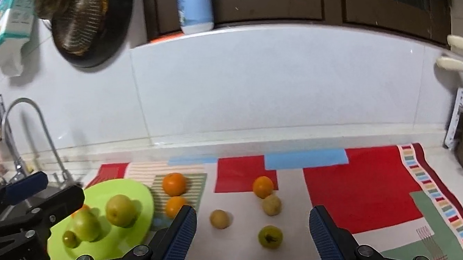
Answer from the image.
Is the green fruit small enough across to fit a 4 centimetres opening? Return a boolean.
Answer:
true
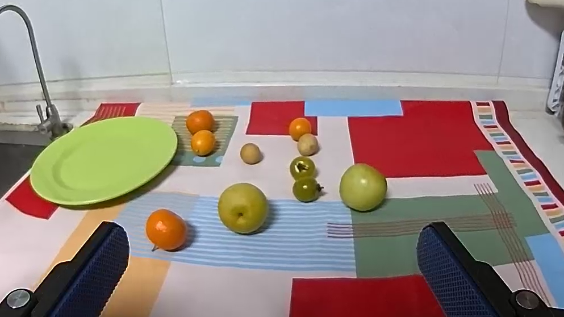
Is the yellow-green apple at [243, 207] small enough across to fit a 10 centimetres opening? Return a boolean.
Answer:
true
